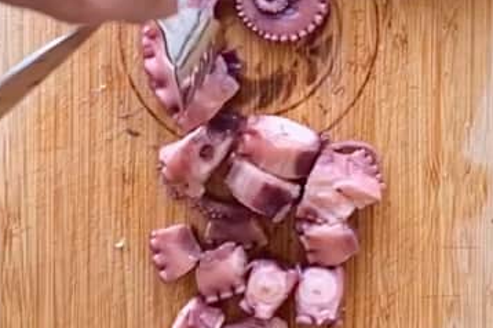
Relative to the camera, the chopped octopus piece at (204, 91) sits at a depth of 33.5 inches.
